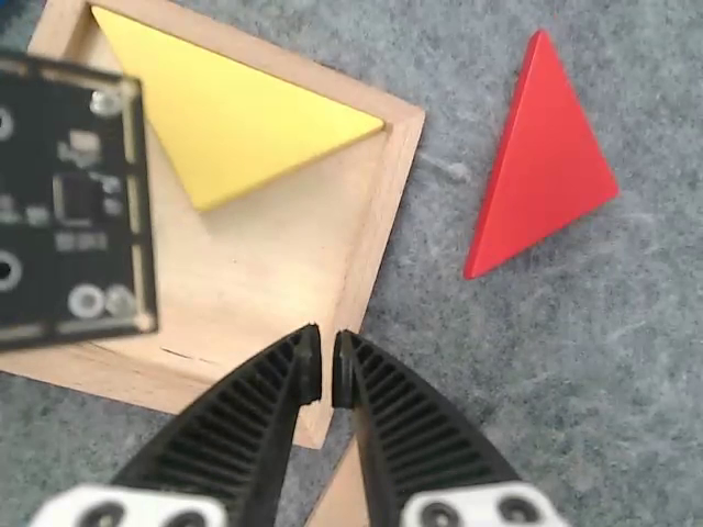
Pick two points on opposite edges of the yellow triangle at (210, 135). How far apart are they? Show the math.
Real size ≈ 4.6 cm
Edges: (188, 194), (239, 64)
Apparent size = sqrt((239 - 188)^2 + (194 - 64)^2) = 140 px
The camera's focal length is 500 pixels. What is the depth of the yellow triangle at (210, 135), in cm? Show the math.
Depth = focal length * real size / apparent size = 500 * 4.6 / 140 = 16.4 cm
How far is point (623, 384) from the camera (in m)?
0.20
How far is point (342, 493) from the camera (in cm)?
16.9
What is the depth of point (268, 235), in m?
0.17
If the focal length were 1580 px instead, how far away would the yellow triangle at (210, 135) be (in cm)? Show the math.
Depth = focal length * real size / apparent size = 1580 * 4.6 / 140 = 51.9 cm
